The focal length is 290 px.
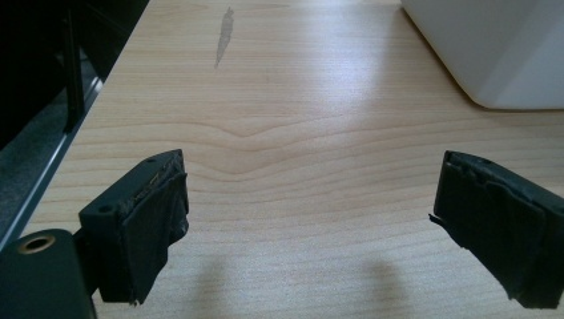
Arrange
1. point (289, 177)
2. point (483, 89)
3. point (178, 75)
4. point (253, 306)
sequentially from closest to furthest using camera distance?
1. point (253, 306)
2. point (289, 177)
3. point (483, 89)
4. point (178, 75)

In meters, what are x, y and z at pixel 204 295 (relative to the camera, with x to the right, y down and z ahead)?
(-0.028, 0.050, 0.105)

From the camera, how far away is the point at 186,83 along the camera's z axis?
18.6 cm

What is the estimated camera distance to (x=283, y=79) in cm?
19.1

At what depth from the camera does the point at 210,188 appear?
13.5 cm

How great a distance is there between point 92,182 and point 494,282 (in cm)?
17.7

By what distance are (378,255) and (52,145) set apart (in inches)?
50.22

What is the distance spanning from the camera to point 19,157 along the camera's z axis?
0.993m

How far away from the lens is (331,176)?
141 mm

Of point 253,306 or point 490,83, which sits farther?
point 490,83

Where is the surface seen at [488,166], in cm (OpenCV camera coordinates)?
(5.5, 0.2, 7.7)

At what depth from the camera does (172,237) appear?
8.8 cm

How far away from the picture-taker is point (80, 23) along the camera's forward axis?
98.8cm

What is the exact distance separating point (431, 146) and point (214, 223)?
0.388 feet

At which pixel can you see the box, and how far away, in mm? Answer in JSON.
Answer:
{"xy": [491, 53], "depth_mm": 153}

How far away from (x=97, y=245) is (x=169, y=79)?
149 mm

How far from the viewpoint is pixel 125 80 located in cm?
18.6

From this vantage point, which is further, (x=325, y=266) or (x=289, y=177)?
(x=289, y=177)
